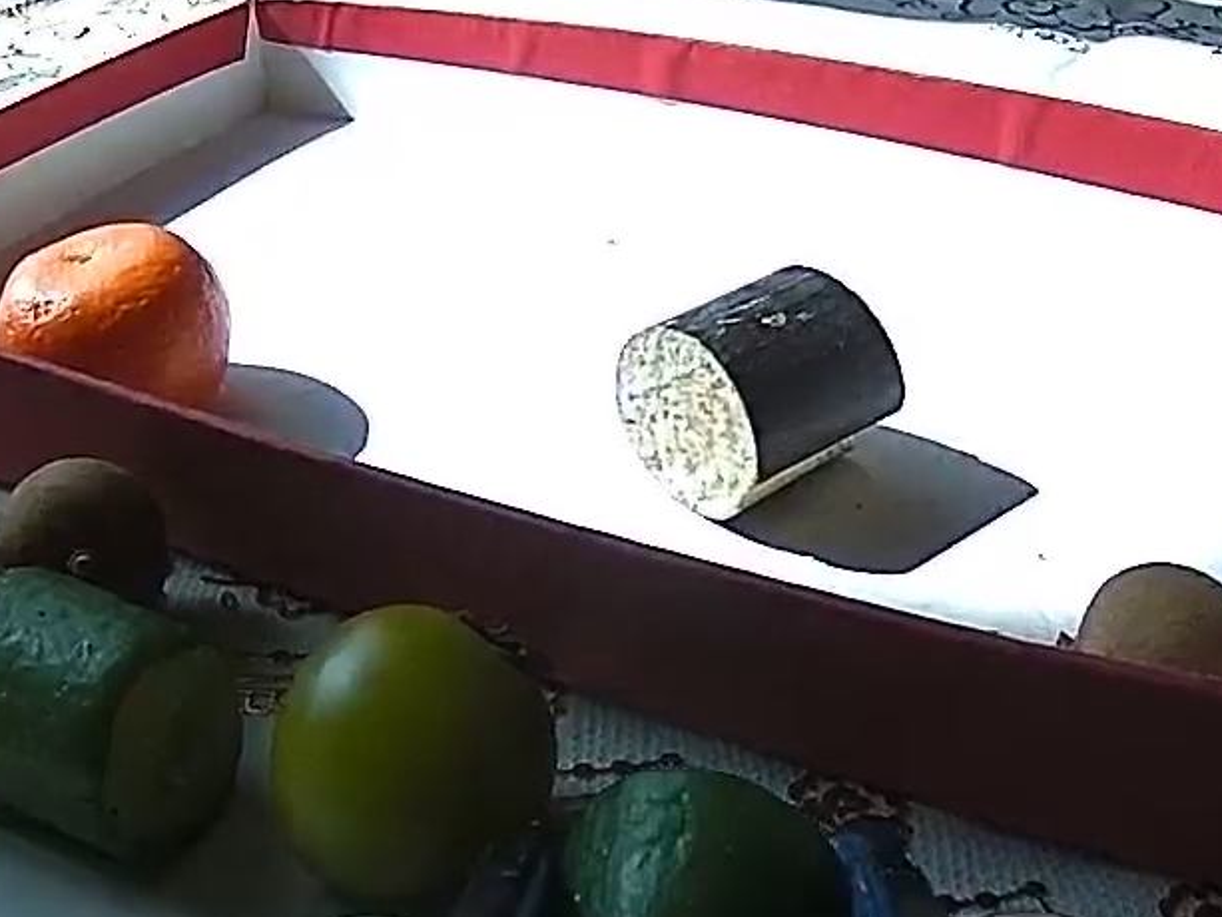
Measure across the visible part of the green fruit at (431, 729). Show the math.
True size ≈ 3.5 cm
Endpoints: (297, 854), (509, 658)
Size in the image = sqrt((509 - 297)^2 + (854 - 658)^2) = 289 px
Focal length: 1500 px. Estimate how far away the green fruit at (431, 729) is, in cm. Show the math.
Depth = focal length * true size / size in the image = 1500 * 3.5 / 289 = 18.2 cm
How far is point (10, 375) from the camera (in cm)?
22.6
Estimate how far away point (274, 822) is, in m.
0.190
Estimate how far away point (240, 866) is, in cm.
18.3
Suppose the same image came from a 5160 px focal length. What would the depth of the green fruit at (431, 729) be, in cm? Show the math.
Depth = focal length * true size / size in the image = 5160 * 3.5 / 289 = 62.5 cm
